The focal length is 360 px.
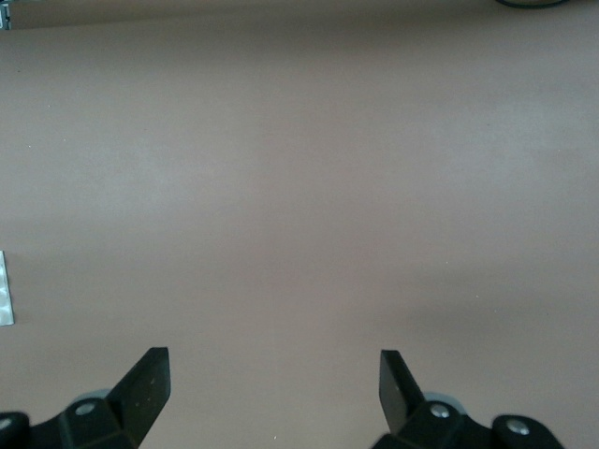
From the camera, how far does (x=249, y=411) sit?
2.048ft

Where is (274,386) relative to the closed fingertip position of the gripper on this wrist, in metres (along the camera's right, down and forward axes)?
(-0.036, 0.218, 0.458)

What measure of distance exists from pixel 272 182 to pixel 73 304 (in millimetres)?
401

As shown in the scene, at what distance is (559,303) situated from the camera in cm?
61.2

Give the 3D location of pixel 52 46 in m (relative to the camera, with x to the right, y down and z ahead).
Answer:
(-0.413, -0.298, 0.595)

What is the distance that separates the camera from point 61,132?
0.602 meters

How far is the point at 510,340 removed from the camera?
616mm

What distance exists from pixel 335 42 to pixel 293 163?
210 millimetres

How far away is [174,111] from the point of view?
23.60 inches

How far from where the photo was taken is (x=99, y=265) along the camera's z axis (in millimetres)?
613

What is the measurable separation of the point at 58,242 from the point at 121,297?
0.465 ft

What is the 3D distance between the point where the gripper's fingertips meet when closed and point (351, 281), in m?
0.459

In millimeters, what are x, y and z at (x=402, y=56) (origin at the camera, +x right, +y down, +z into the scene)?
(167, -280, 594)

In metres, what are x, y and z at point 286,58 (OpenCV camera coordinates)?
(-0.025, -0.276, 0.595)

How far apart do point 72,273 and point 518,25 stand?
854 mm

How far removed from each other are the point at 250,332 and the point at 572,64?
699mm

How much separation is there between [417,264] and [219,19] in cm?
52.4

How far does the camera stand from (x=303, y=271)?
612mm

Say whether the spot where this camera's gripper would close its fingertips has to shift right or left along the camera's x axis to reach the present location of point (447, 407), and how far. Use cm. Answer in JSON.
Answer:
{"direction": "right", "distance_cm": 5.3}

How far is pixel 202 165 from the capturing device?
23.75 inches

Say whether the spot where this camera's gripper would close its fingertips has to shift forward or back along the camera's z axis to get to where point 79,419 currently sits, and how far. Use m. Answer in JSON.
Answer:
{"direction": "back", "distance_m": 0.063}

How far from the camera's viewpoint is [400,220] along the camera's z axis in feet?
1.991
